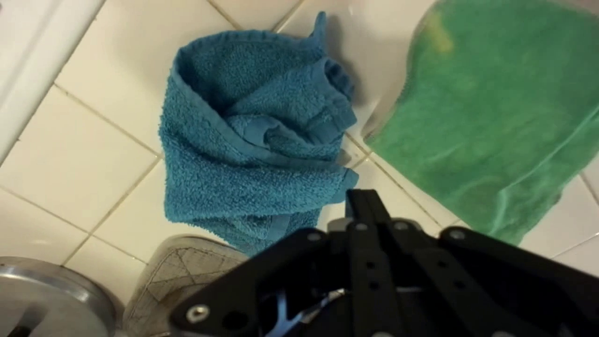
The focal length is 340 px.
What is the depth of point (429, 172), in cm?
26.2
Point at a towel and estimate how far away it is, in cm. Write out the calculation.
Position in the image: (252, 187)
Edge pixels: (163, 148), (350, 126)
Size in the image = √((350 − 163)² + (148 − 126)²) = 188 px
Real size ≈ 11.9 cm
Distance = focal length × real size / size in the image = 340 × 11.9 / 188 = 21.5 cm
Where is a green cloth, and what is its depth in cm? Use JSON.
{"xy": [496, 121], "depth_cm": 24.1}
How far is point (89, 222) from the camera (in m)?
0.295
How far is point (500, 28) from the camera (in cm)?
20.8
